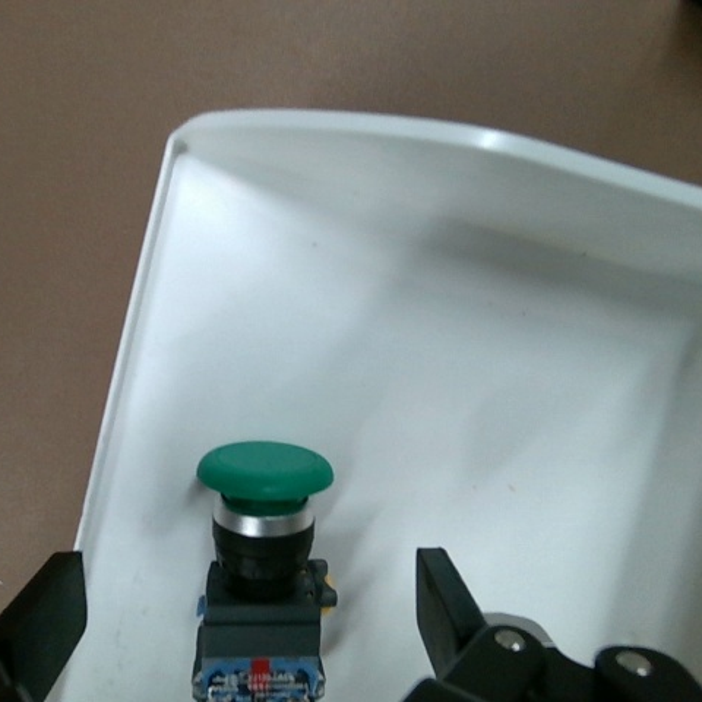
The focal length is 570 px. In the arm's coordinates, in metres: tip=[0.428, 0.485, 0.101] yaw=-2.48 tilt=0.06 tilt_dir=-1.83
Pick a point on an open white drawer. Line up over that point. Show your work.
Open white drawer: at (129, 366)
Going straight down, the gripper lands at: (249, 559)
Gap right in the picture ≈ -0.037 m
Gap up in the picture ≈ 0.054 m
Picture right, in the arm's axes = (cos(yaw), sin(yaw)) = (cos(-2.48), sin(-2.48)) = (-0.789, -0.614)
Picture up, in the arm's axes = (-sin(yaw), cos(yaw)) = (0.614, -0.789)
Move = gap right · picture right + gap up · picture up = -0.037 · (-0.789, -0.614) + 0.054 · (0.614, -0.789) = (0.062, -0.020) m
New position = tip + move = (0.428, 0.485) + (0.062, -0.020) = (0.490, 0.465) m
Distance to move = √(0.062² + (-0.020)²) = 0.065 m
Lined up before the move (within 0.02 m)? 0.065 ≥ 0.02, so no
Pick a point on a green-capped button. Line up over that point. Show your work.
Green-capped button: at (263, 471)
Going straight down, the gripper lands at: (249, 559)
Gap right in the picture ≈ 0.005 m
Gap up in the picture ≈ 0.028 m
Picture right, in the arm's axes = (cos(yaw), sin(yaw)) = (cos(-2.48), sin(-2.48)) = (-0.789, -0.614)
Picture up, in the arm's axes = (-sin(yaw), cos(yaw)) = (0.614, -0.789)
Move = gap right · picture right + gap up · picture up = 0.005 · (-0.789, -0.614) + 0.028 · (0.614, -0.789) = (0.013, -0.025) m
New position = tip + move = (0.428, 0.485) + (0.013, -0.025) = (0.441, 0.460) m
Distance to move = √(0.013² + (-0.025)²) = 0.028 m
Lined up before the move (within 0.02 m)? 0.028 ≥ 0.02, so no
